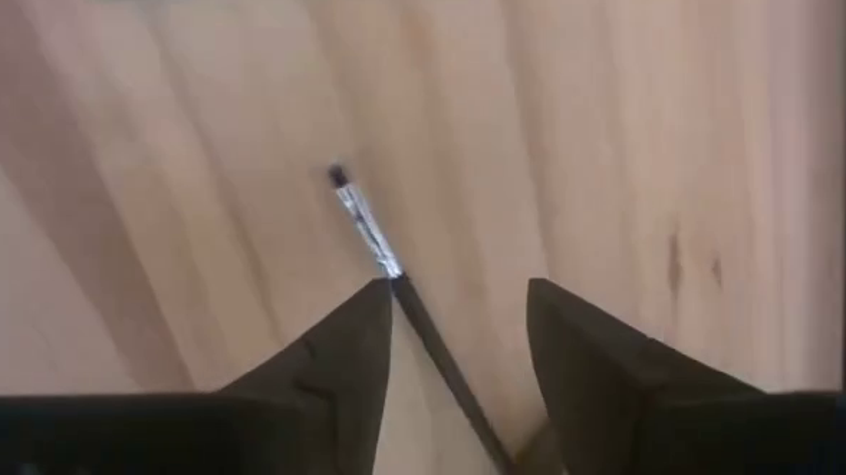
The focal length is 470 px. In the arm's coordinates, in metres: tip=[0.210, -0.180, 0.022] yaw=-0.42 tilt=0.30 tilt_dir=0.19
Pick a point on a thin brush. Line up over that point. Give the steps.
Thin brush: at (371, 233)
Going straight down, the gripper lands at: (425, 260)
Error right in the picture ~ -0.016 m
Error up in the picture ~ 0.009 m
Picture right, in the arm's axes = (cos(yaw), sin(yaw)) = (cos(-0.42), sin(-0.42)) = (0.913, -0.408)
Picture up, in the arm's axes = (-sin(yaw), cos(yaw)) = (0.408, 0.913)
Move = error right * picture right + error up * picture up = -0.016 * (0.913, -0.408) + 0.009 * (0.408, 0.913) = (-0.011, 0.015) m
Target = tip + move = (0.210, -0.180) + (-0.011, 0.015) = (0.199, -0.165) m
Length of the move = sqrt((-0.011)**2 + 0.015**2) = 0.019 m
Already lined up (within 0.02 m)? 0.019 < 0.02, so yes
